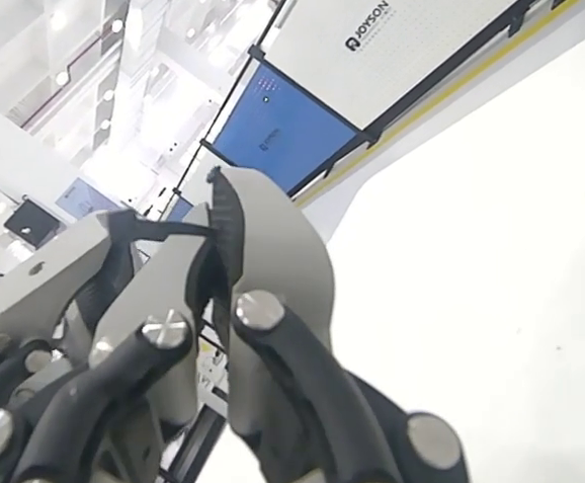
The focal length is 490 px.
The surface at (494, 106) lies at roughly 1.6 feet from the camera.
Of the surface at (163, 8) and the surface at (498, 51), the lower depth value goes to the surface at (498, 51).
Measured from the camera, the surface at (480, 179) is 1.4 feet away.
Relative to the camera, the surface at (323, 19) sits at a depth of 8.6 feet.
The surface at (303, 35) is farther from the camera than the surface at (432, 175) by 7.3 feet.
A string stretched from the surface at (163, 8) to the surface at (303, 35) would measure 18.5 feet.
